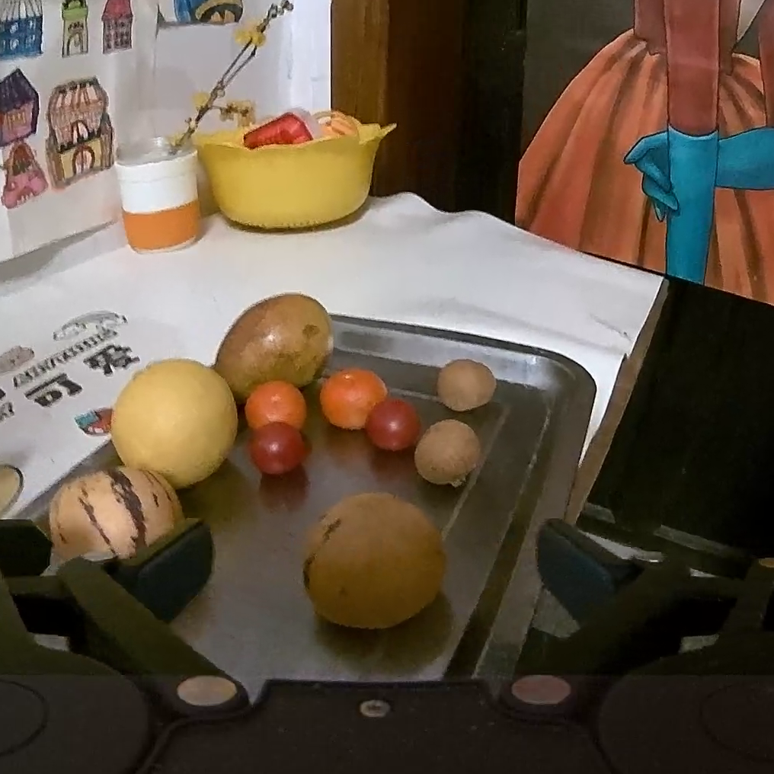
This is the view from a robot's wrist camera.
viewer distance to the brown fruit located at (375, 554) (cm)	16.8
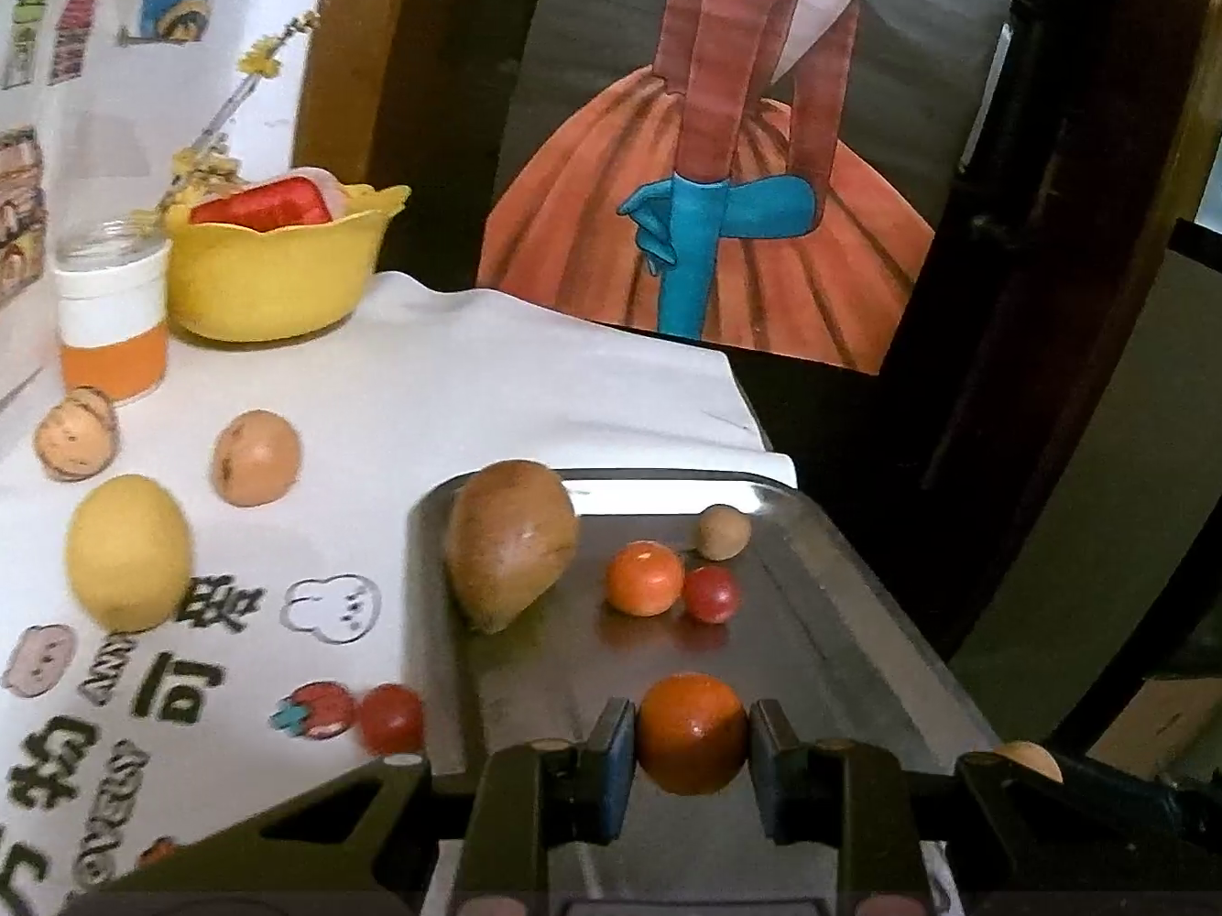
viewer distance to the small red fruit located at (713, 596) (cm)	28.0
